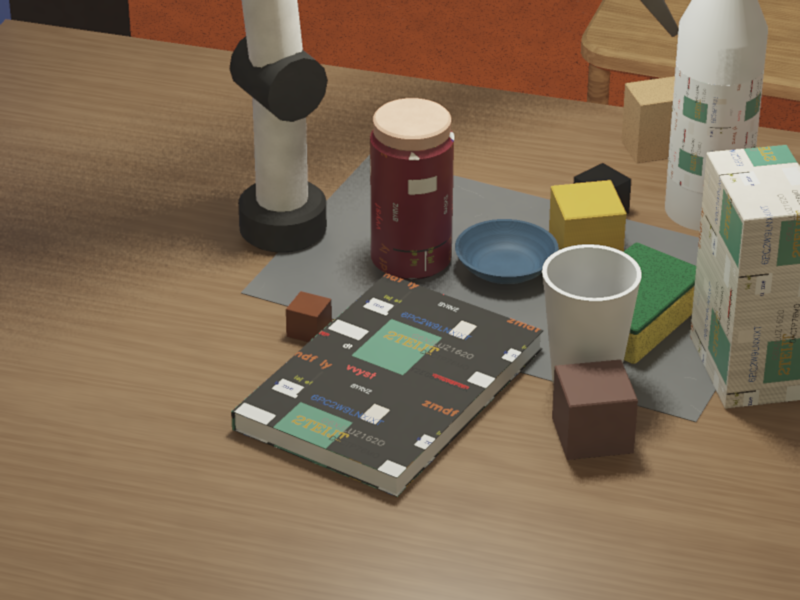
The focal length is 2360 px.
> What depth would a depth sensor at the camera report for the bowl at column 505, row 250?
Its depth is about 6.8 ft.
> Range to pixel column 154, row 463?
Depth: 6.0 ft.
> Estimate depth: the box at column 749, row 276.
6.0 ft.
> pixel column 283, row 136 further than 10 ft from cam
No
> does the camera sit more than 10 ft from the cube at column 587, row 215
No
